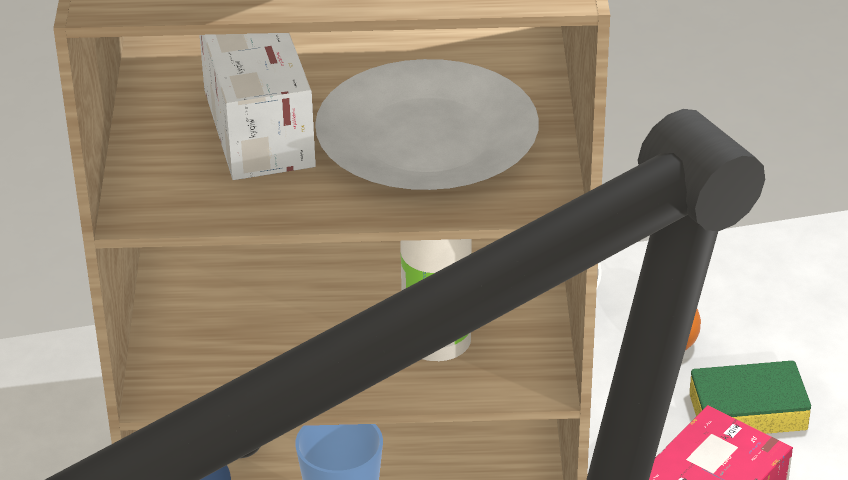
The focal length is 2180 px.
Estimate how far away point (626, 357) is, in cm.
148.2
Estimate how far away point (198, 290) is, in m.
1.912
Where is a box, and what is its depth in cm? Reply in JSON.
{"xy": [259, 102], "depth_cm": 167.8}
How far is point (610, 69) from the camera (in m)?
3.893
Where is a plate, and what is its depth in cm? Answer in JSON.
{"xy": [427, 124], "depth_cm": 176.7}
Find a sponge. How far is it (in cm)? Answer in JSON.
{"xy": [754, 394], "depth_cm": 204.7}
